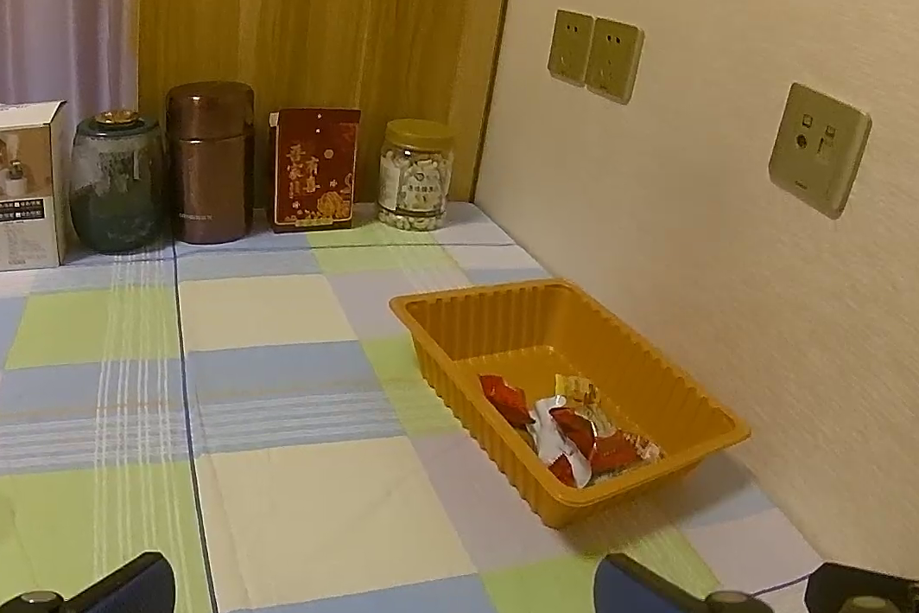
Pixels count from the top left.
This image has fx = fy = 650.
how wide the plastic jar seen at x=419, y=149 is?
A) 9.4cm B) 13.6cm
A) 9.4cm
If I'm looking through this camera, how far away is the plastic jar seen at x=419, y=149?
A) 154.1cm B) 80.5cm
B) 80.5cm
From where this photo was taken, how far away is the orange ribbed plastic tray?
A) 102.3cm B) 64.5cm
B) 64.5cm
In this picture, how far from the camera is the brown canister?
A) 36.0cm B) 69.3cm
B) 69.3cm
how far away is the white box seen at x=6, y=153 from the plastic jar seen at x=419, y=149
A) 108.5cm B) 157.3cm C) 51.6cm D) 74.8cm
C) 51.6cm
